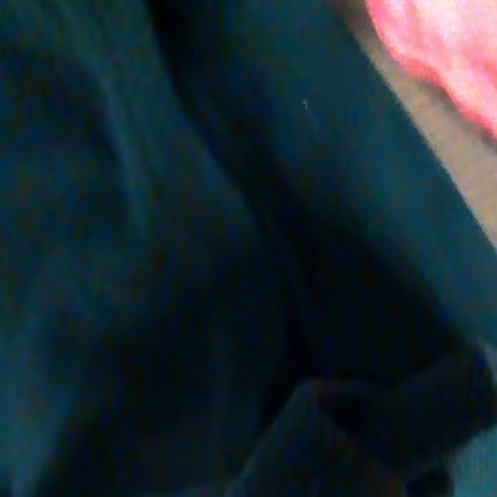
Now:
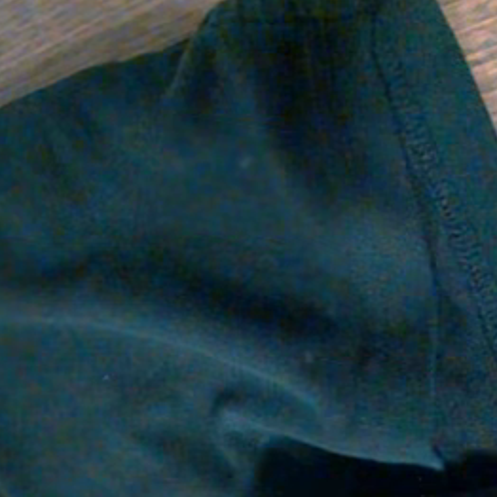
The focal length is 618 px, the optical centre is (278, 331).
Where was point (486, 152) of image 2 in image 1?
out of view
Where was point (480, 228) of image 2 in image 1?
out of view
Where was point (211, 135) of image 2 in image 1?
out of view
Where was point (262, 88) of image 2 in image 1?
out of view
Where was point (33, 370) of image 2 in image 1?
out of view
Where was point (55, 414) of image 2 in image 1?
out of view
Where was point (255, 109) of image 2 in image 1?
out of view
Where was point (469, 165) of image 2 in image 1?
out of view
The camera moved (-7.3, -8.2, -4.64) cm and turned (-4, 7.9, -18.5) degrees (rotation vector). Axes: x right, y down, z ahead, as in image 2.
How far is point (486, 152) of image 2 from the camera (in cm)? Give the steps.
Match in image 1: out of view, so can't triangulate
Estimated depth ~ 15.3 cm
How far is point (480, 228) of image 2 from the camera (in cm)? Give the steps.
Match in image 1: out of view, so can't triangulate
Estimated depth ~ 15.8 cm
